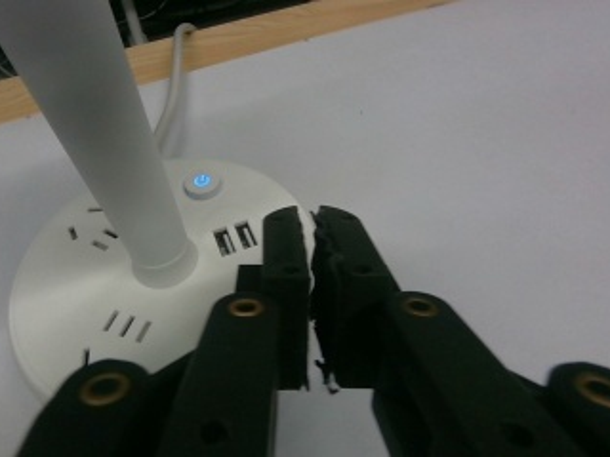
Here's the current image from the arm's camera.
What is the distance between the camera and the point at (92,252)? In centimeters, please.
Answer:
15.2 cm.
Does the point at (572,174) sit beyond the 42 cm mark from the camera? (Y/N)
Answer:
N.
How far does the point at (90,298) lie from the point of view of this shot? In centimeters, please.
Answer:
14.0 cm.
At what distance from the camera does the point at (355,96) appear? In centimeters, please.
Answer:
26.6 cm.
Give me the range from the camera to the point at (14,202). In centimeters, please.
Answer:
20.9 cm.
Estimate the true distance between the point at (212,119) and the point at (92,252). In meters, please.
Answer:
0.128 m.
